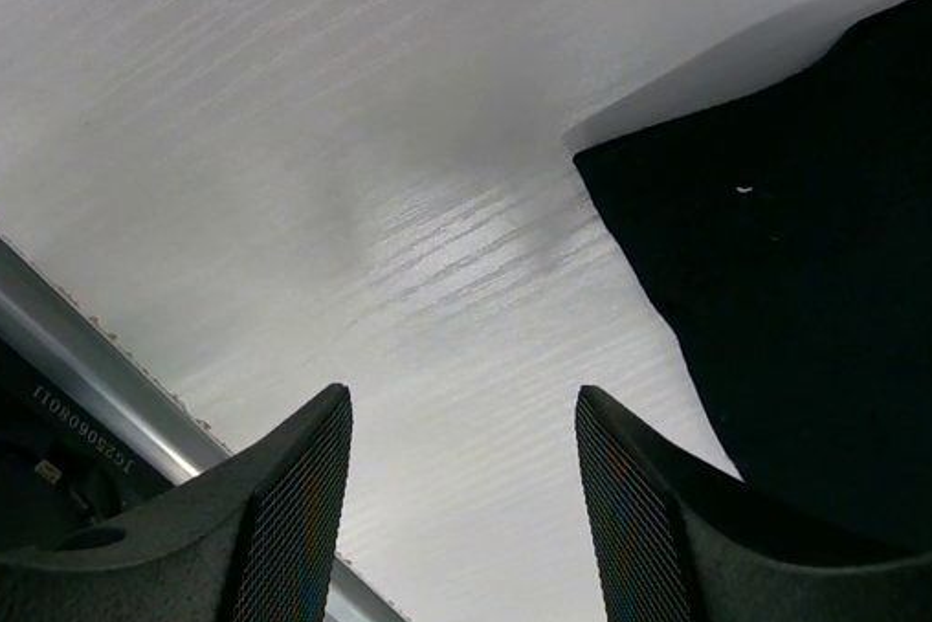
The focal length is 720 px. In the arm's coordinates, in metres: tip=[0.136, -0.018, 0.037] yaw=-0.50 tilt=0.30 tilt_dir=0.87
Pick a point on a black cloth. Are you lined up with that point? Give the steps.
Black cloth: at (839, 233)
Spot straight below the gripper: (454, 324)
Offset right in the picture ~ 0.086 m
Offset up in the picture ~ 0.026 m
Picture right, in the arm's axes = (cos(yaw), sin(yaw)) = (cos(-0.50), sin(-0.50)) = (0.878, -0.479)
Picture up, in the arm's axes = (-sin(yaw), cos(yaw)) = (0.479, 0.878)
Move = offset right * picture right + offset up * picture up = 0.086 * (0.878, -0.479) + 0.026 * (0.479, 0.878) = (0.088, -0.018) m
New position = tip + move = (0.136, -0.018) + (0.088, -0.018) = (0.224, -0.036) m
Length of the move = sqrt(0.088**2 + (-0.018)**2) = 0.090 m
Lined up (within 0.02 m)? 0.090 >= 0.02, so no
